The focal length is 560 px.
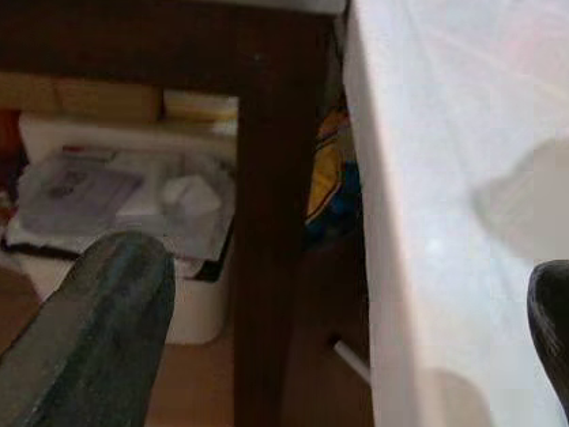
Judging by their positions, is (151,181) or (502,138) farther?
(151,181)

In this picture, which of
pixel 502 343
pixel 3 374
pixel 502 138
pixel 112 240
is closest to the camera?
pixel 3 374

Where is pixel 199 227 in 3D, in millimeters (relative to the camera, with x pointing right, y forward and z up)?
(-123, 825, -21)

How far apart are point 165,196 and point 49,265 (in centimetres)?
20.1

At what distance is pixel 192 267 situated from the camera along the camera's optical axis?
0.800 metres

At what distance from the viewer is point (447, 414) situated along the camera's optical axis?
114 mm

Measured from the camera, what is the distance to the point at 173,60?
1.226 ft

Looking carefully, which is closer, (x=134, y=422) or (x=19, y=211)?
(x=134, y=422)

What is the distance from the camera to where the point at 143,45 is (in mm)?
365

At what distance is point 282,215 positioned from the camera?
48.0 centimetres

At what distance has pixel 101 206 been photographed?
0.849 meters

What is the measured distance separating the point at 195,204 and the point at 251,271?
1.099 feet

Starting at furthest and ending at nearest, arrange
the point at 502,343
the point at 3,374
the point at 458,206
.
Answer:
the point at 458,206 → the point at 502,343 → the point at 3,374

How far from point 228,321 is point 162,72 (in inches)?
27.62

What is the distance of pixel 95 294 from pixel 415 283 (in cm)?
9.1

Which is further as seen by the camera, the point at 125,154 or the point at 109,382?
the point at 125,154

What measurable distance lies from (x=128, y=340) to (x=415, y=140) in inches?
5.59

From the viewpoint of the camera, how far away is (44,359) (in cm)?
6.5

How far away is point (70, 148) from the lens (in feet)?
3.092

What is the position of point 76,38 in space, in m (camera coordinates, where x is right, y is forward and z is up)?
(-0.131, 0.366, 0.111)

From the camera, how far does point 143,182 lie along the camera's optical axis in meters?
0.886

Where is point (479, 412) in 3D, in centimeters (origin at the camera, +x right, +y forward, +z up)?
(4.1, 11.3, -4.2)

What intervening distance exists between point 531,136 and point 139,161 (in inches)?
31.23
